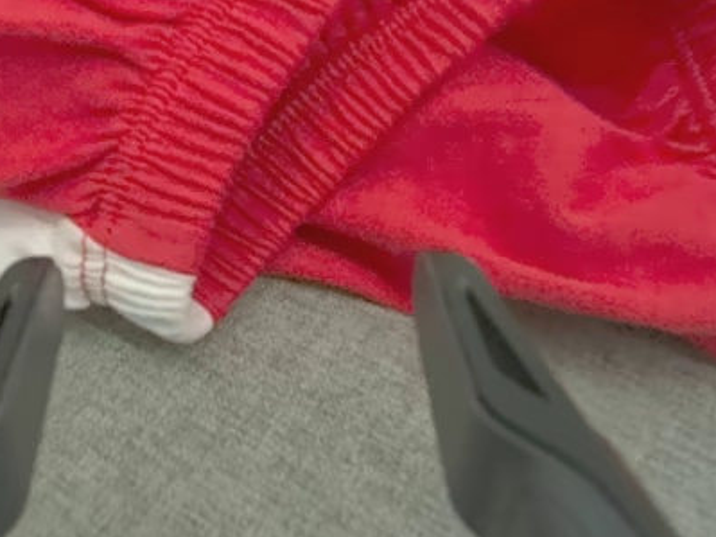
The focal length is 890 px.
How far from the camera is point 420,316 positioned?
0.108 meters

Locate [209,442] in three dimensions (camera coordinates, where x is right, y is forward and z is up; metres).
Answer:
(-0.023, 0.135, -0.027)

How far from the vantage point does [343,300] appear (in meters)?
0.154

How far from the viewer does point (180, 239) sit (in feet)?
0.422

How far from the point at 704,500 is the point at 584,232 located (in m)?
0.043

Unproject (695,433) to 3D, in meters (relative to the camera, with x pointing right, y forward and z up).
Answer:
(0.051, 0.150, -0.025)

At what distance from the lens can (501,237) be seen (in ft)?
0.472

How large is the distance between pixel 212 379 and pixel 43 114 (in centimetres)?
5.0

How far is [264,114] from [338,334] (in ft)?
0.129

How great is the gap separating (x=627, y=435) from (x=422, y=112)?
0.059 meters

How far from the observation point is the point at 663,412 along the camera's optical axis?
0.497 ft

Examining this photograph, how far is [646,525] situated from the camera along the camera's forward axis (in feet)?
0.253

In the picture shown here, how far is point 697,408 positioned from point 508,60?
0.063 m

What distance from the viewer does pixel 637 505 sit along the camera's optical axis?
3.11 inches

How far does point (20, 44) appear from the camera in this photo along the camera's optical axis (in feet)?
0.405

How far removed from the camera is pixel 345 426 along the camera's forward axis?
14.0 cm

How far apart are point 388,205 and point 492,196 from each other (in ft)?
0.053

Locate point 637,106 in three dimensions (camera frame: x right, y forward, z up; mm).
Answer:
(46, 158, 28)
